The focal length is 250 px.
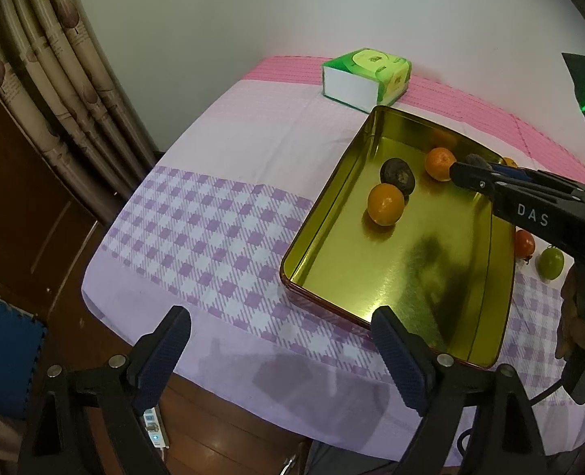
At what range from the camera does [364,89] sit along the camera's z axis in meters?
0.293

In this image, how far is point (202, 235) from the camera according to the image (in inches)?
9.54

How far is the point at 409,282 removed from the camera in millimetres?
200

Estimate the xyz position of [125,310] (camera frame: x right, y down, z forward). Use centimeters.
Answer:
(-17.1, 7.5, 20.8)

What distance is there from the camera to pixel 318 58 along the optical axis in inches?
17.33

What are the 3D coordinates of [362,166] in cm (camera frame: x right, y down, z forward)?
(7.9, -8.0, 26.7)

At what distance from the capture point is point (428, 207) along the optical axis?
23.5 centimetres

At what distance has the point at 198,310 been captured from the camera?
0.669ft

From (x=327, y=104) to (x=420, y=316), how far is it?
0.314 m

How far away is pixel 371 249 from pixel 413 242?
0.144 ft

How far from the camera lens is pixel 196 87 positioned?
2.088 ft

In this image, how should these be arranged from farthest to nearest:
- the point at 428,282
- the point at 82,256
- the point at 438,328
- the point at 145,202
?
the point at 82,256 → the point at 145,202 → the point at 428,282 → the point at 438,328

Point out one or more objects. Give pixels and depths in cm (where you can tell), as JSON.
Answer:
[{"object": "gold tin tray", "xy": [322, 248], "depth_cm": 22.3}, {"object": "power strip", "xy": [154, 431], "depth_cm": 57.3}, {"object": "green fruit", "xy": [551, 263]}]

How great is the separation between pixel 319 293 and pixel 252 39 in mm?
587

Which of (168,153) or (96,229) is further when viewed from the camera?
(96,229)

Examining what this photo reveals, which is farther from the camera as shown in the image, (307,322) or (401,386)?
(307,322)

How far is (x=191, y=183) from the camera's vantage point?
281 mm

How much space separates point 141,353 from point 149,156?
3.759ft
